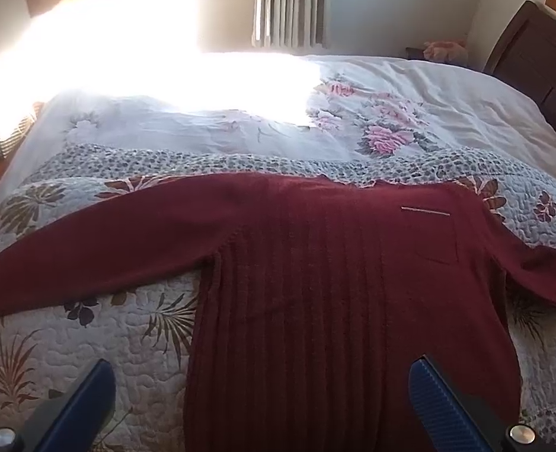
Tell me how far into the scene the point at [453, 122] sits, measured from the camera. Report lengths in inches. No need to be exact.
Approx. 42 in

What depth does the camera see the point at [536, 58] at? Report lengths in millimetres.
Approx. 1172 mm

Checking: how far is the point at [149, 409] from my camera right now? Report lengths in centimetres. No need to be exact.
Approx. 38 cm

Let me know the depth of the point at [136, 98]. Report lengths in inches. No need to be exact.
Approx. 48 in

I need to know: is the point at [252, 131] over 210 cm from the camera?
No

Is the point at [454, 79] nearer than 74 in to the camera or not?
Yes

